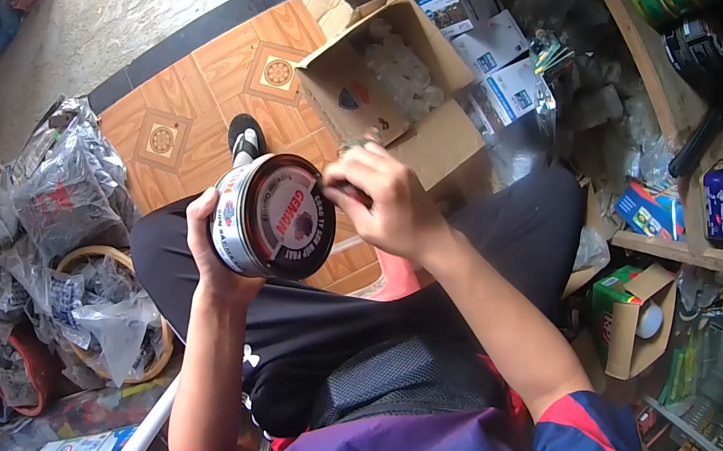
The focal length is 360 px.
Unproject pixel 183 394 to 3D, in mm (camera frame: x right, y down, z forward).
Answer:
(-179, 186, 315)

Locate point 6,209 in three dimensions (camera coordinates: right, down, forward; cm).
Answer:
(-98.4, -1.3, 62.7)

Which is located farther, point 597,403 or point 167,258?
point 167,258

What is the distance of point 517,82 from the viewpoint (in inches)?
25.35

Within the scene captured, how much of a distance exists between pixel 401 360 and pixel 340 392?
0.078 meters

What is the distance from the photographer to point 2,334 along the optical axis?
706 mm

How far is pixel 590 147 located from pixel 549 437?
0.743 metres

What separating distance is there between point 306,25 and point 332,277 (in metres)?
0.720

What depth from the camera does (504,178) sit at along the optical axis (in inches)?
30.41

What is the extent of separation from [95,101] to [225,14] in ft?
1.663

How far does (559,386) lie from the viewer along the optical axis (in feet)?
0.997

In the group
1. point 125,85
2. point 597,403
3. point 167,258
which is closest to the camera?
point 597,403

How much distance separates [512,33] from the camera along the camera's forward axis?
64.8 cm

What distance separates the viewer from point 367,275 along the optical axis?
963 mm

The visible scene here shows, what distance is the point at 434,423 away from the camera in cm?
32.2

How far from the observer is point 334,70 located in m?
0.684

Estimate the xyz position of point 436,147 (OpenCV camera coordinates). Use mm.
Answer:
(158, -158, 718)

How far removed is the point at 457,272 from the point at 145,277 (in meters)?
0.400

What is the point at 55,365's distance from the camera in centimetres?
89.6

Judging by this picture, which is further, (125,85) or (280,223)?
(125,85)

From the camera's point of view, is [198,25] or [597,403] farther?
[198,25]

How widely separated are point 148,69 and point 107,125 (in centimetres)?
22.0

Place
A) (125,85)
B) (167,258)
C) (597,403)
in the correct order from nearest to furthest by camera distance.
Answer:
(597,403), (167,258), (125,85)
